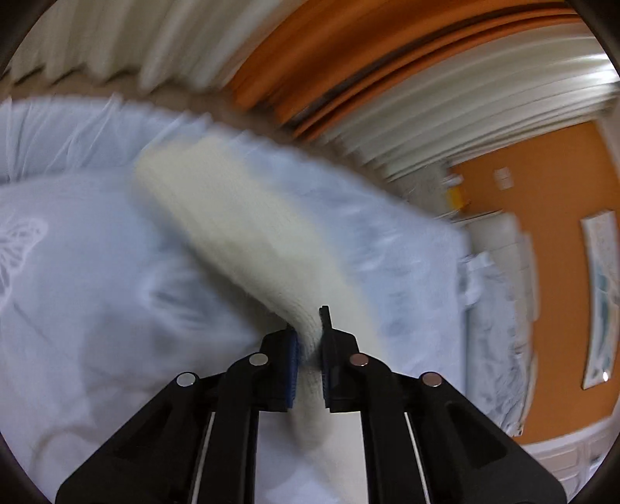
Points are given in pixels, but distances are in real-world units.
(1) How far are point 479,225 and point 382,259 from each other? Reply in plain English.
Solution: Straight-line distance, point 479,225 to point 382,259: 56.9 inches.
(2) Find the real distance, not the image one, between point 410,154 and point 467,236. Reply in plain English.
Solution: The 3D distance between point 410,154 and point 467,236 comes to 25.2 inches.
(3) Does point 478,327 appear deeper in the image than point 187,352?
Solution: Yes
